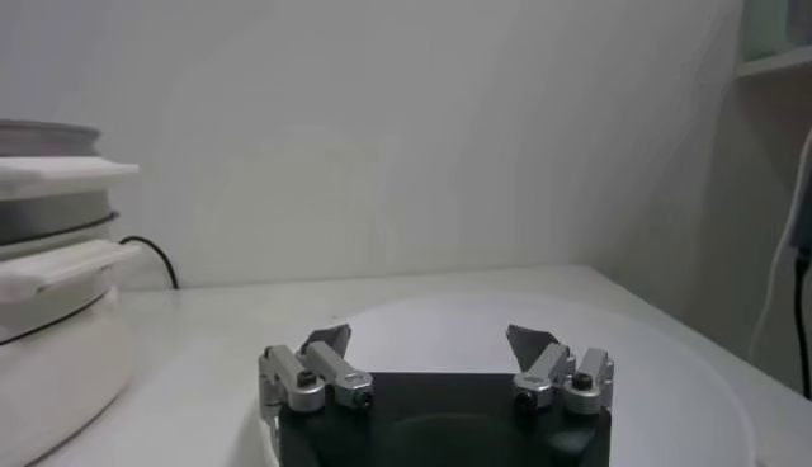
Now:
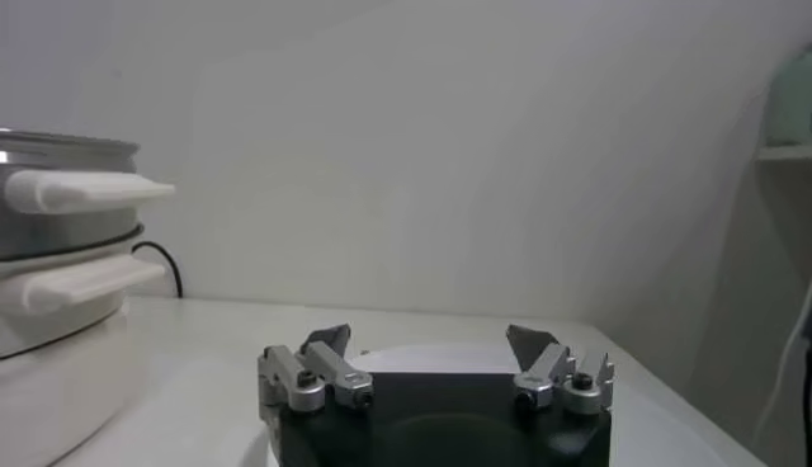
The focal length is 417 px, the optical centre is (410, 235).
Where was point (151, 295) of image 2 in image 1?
[147, 288]
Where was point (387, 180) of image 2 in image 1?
[365, 145]
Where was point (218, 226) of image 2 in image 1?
[203, 213]
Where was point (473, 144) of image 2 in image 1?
[447, 97]
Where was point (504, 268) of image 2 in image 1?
[493, 219]
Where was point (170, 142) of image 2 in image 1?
[141, 134]
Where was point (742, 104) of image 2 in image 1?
[717, 21]
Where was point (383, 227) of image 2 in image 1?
[367, 193]
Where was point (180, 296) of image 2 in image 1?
[176, 287]
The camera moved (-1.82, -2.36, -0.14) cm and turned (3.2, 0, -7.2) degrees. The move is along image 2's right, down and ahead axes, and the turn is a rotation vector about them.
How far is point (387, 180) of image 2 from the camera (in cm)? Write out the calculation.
In image 1: (365, 145)
Lens distortion: small
Without the rotation = (365, 145) rotated by (-3.2, 0, 7.2) degrees = (376, 164)
Parallax in y = 164 - 180 = -16 px
Pixels from centre = 164 - 235 = -71 px
Depth = (focal length · move down - pixels from centre · move ahead) / parallax = (417 · (-2.36) - (-71) · (-0.14)) / (-16) = (-984.12 - 9.94) / (-16) = -994.06 / (-16) = 62.1 cm
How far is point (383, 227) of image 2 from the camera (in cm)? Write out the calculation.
In image 1: (367, 193)
Lens distortion: small
Without the rotation = (367, 193) rotated by (-3.2, 0, 7.2) degrees = (371, 211)
Parallax in y = 211 - 227 = -16 px
Pixels from centre = 211 - 235 = -24 px
Depth = (focal length · move down - pixels from centre · move ahead) / parallax = (417 · (-2.36) - (-24) · (-0.14)) / (-16) = (-984.12 - 3.36) / (-16) = -987.48 / (-16) = 61.7 cm
